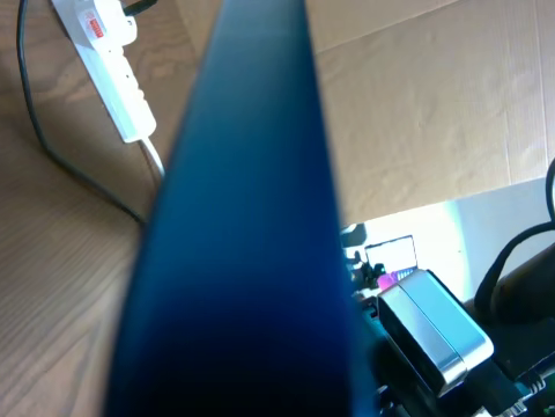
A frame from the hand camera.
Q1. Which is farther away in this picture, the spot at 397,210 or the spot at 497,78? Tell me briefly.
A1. I think the spot at 397,210.

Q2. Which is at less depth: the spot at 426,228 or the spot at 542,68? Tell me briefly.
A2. The spot at 542,68 is closer to the camera.

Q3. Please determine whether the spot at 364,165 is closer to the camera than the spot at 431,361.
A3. no

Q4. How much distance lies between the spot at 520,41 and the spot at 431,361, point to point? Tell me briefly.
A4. Estimated: 817 millimeters.

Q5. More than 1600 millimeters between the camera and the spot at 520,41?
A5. no

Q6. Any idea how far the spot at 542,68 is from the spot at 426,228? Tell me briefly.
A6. Looks like 2019 millimeters.

